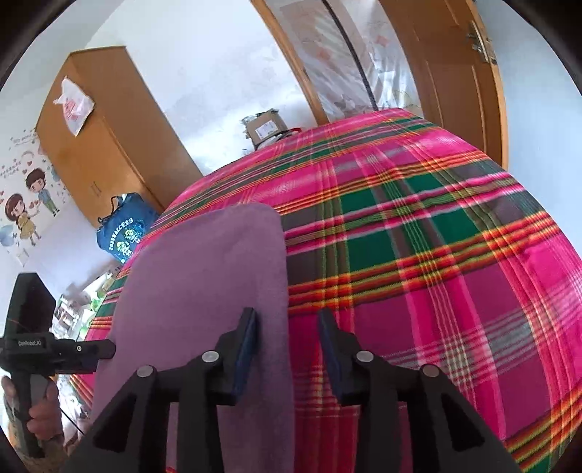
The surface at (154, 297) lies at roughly 17 cm from the camera.
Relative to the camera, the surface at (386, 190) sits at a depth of 22 cm.
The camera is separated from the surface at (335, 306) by 15 cm.
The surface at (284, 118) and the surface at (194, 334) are 146 cm apart.
